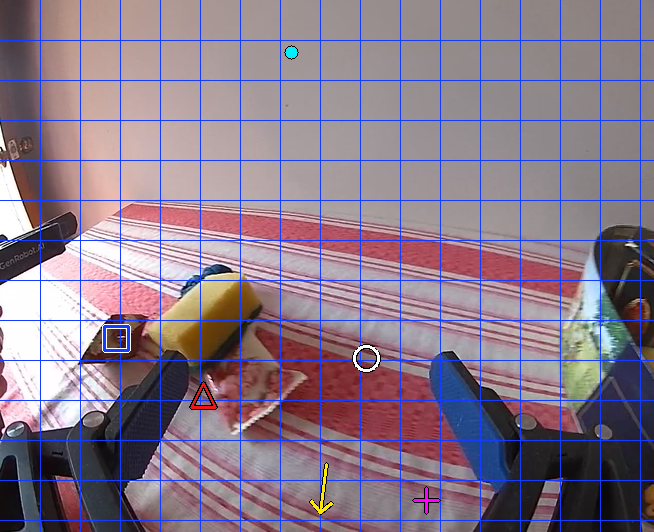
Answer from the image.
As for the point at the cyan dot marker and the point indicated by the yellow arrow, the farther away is the point at the cyan dot marker.
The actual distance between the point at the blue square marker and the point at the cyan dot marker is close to 0.33 meters.
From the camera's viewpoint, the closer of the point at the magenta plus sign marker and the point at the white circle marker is the point at the magenta plus sign marker.
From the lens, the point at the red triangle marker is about 0.19 meters away.
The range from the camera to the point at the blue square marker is 0.19 meters.
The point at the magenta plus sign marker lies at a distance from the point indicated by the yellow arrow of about 0.05 meters.
